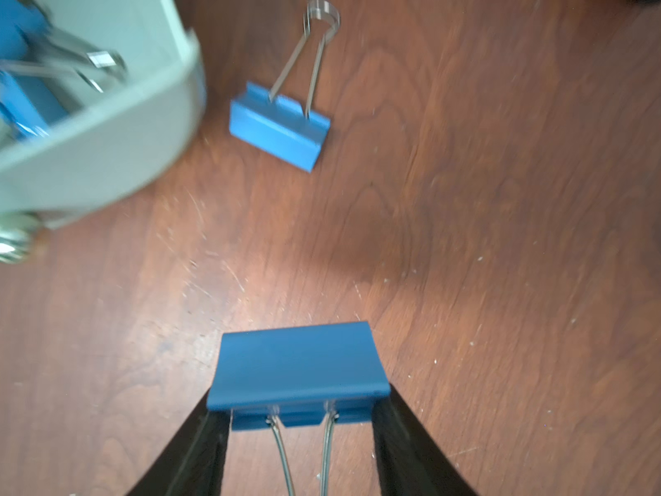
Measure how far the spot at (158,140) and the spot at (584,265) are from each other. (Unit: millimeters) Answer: ~235 mm
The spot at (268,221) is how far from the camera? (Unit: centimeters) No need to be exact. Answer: About 17 cm.
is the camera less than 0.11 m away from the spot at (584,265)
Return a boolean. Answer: false
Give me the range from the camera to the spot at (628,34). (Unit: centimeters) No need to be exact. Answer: 17 cm from the camera.
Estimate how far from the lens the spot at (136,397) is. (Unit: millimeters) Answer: Roughly 175 mm from the viewpoint.
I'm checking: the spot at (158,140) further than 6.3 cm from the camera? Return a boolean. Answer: true
